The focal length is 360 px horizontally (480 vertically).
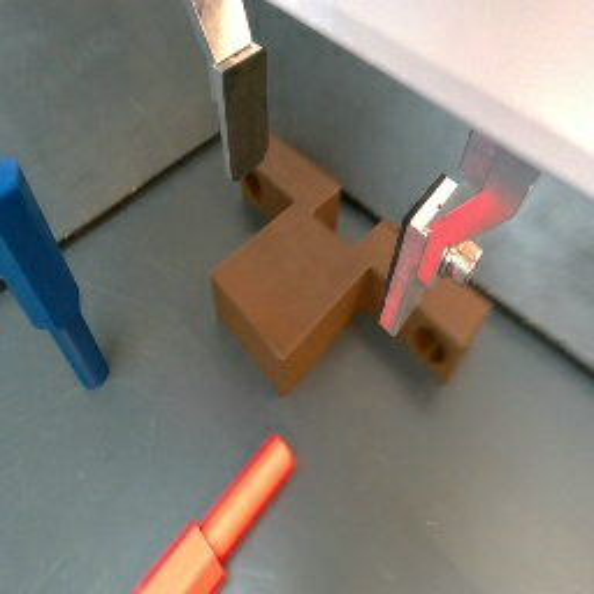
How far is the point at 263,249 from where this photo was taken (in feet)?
0.703

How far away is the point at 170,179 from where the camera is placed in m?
0.295

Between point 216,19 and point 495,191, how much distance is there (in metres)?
0.113

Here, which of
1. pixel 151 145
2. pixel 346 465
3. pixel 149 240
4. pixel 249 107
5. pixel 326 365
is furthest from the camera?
pixel 151 145

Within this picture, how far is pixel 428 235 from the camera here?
11.1 centimetres

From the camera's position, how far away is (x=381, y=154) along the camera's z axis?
269mm

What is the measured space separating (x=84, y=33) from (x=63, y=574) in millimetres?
257

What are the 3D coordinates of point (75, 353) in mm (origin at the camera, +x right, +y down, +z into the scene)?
(-107, 20, 180)

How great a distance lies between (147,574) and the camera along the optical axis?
15.7 centimetres

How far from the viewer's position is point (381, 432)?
0.192 m

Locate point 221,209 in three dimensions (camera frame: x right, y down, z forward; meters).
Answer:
(-0.052, -0.051, 0.278)

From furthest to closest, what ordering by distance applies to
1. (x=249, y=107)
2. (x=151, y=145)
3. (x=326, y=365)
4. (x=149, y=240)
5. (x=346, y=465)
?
(x=151, y=145) > (x=149, y=240) > (x=326, y=365) > (x=346, y=465) > (x=249, y=107)

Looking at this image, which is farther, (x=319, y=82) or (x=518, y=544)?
(x=319, y=82)

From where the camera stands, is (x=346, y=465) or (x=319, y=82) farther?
(x=319, y=82)

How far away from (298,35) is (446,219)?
0.830 feet

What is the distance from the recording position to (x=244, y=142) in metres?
0.169

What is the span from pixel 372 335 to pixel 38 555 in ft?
0.615

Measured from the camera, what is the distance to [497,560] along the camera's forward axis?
0.534ft

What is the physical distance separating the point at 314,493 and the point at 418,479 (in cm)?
5.3

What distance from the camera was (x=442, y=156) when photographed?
0.248 m

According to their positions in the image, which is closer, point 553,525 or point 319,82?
point 553,525

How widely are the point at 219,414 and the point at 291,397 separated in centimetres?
4.0

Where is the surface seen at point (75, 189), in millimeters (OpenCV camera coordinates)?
(-151, -58, 253)
